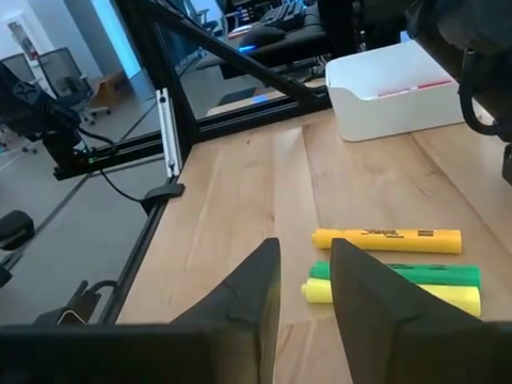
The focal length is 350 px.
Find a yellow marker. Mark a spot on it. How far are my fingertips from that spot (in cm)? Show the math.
Where the fingertips would meet: pixel (307, 253), depth ≈ 10.9 cm
Yellow marker: pixel (411, 240), depth ≈ 27.7 cm
Forward = object depth - fingertip depth = 27.7 - 10.9 = 16.8 cm
Right of the fingertips ≈ 9.9 cm
Down from the fingertips ≈ 1.8 cm
Straight-line distance = √(forward² + right² + down²) = √(16.8² + 9.9² + 1.8²) = 19.6 cm
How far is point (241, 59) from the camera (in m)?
0.56
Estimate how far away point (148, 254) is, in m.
0.38
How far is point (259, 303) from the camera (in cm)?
6.6
